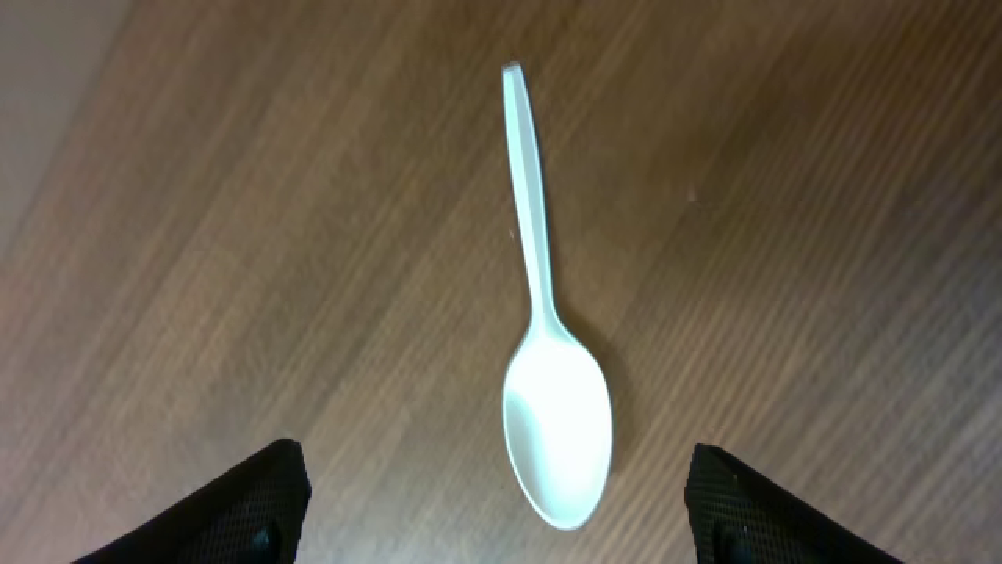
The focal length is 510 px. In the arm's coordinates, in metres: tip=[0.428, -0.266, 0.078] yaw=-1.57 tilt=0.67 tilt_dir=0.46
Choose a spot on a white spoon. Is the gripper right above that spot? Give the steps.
White spoon: pixel (558, 412)
Where the gripper would land: (576, 421)
Offset right in the image ≈ -0.006 m
Offset up in the image ≈ 0.002 m
Image right, in the arm's axes = (cos(yaw), sin(yaw)) = (cos(-1.57), sin(-1.57)) = (0.001, -1.000)
Image up, in the arm's axes = (-sin(yaw), cos(yaw)) = (1.000, 0.001)
Move = offset right × image right + offset up × image up = -0.006 × (0.001, -1.000) + 0.002 × (1.000, 0.001) = (0.002, 0.006) m
Target = tip + move = (0.428, -0.266) + (0.002, 0.006) = (0.430, -0.260) m
Distance to move = √(0.002² + 0.006²) = 0.006 m
Lined up (within 0.02 m)? 0.006 < 0.02, so yes
